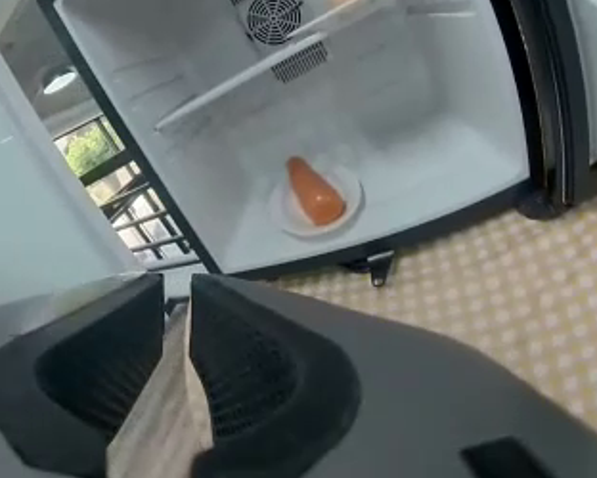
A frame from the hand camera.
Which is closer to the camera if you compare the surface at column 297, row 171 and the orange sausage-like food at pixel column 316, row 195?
The orange sausage-like food at pixel column 316, row 195 is closer.

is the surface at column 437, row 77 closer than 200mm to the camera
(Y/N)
N

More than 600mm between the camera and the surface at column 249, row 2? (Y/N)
N

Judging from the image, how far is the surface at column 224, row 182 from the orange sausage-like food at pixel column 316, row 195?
Looks like 16.0cm.

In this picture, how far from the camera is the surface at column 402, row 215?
Around 35.4cm.

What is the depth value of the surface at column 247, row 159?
It's 50.6cm away.

